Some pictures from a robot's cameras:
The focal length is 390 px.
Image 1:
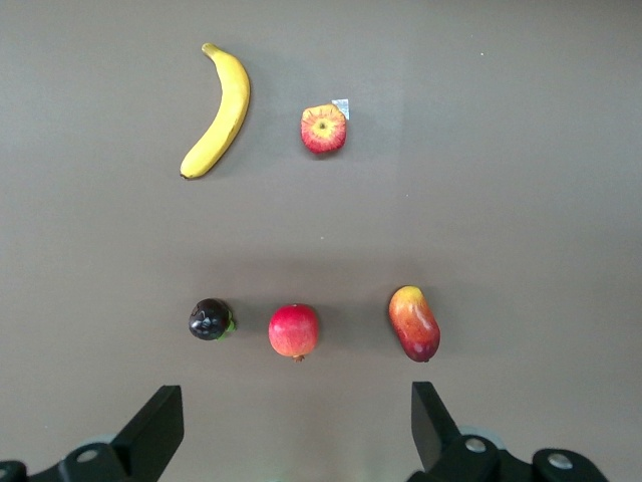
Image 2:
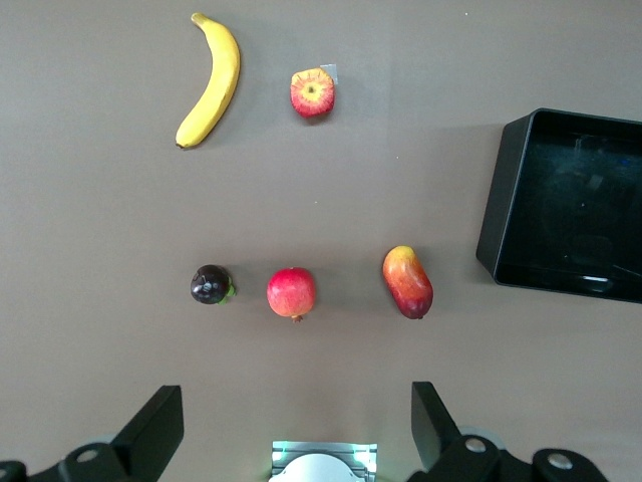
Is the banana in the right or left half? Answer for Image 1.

Left

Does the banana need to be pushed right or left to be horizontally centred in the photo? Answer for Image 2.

Right

